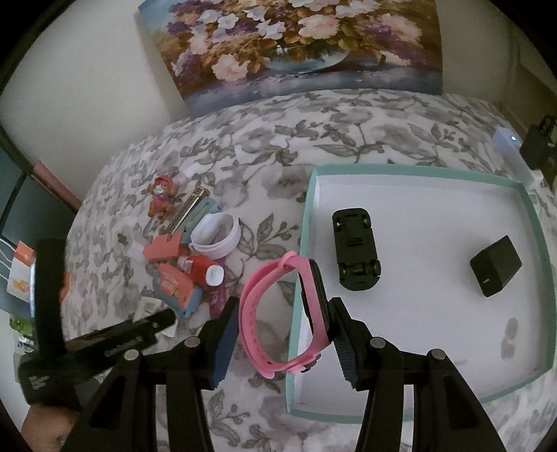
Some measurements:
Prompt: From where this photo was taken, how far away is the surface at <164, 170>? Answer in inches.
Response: 14.5 inches

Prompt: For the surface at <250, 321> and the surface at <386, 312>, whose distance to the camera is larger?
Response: The surface at <386, 312>

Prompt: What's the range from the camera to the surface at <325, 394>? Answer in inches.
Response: 5.7 inches

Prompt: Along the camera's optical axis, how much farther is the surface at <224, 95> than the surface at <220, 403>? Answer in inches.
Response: 9.0 inches

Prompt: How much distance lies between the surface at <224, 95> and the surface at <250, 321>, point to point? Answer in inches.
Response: 19.2 inches

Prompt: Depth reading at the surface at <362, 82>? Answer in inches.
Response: 12.3 inches

